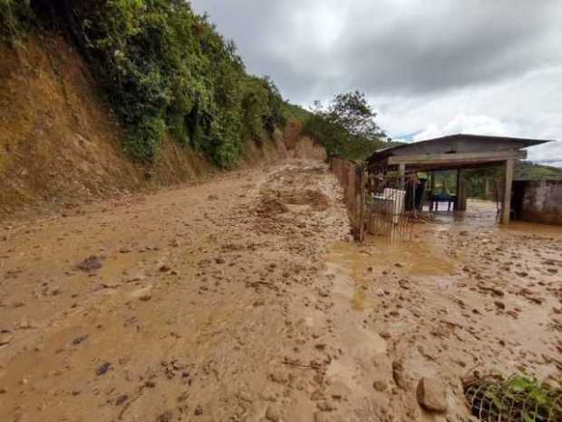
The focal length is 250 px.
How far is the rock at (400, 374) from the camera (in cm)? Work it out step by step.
Edge pixels: (394, 360), (405, 389)
Actual size ≈ 24.1 cm
Size in pixels = √((405 − 394)² + (389 − 360)²) = 31 px
Distance from the camera = focal length × actual size / size in pixels = 250 × 24.1 / 31 = 194.4 cm
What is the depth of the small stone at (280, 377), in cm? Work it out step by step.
Edge pixels: (270, 376), (289, 376)
Actual size ≈ 14.2 cm
Size in pixels = 289 − 270 = 19 px
Distance from the camera = focal length × actual size / size in pixels = 250 × 14.2 / 19 = 186.8 cm
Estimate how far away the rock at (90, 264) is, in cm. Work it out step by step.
Edge pixels: (76, 267), (102, 260)
Actual size ≈ 35.1 cm
Size in pixels = √((102 − 76)² + (267 − 260)²) = 27 px
Distance from the camera = focal length × actual size / size in pixels = 250 × 35.1 / 27 = 325.0 cm
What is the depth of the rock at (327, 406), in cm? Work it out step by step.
Edge pixels: (317, 406), (336, 407)
Actual size ≈ 12.5 cm
Size in pixels = √((336 − 317)² + (407 − 406)²) = 19 px
Distance from the camera = focal length × actual size / size in pixels = 250 × 12.5 / 19 = 164.5 cm
